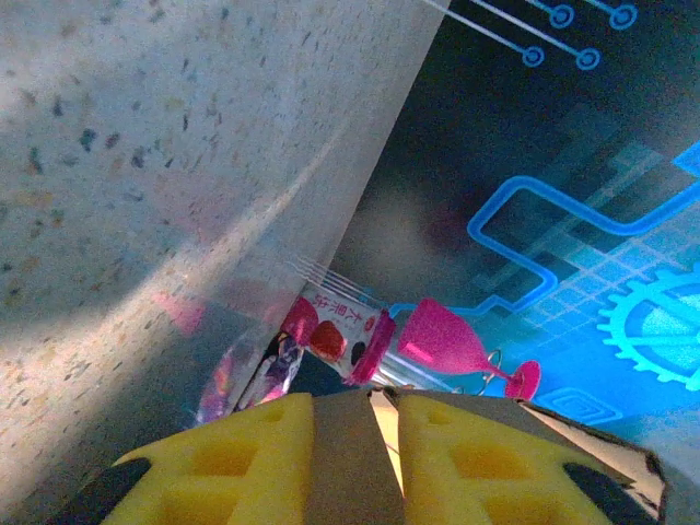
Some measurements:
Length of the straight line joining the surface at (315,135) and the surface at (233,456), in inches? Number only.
4.8
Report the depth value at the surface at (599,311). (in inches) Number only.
22.7
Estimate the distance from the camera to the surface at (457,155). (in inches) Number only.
18.8
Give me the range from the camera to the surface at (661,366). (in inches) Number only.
24.2
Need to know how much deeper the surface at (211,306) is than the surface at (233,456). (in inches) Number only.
3.2
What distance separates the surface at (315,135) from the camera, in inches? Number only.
6.4
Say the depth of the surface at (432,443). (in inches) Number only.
2.7
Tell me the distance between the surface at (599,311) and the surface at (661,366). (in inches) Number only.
5.7
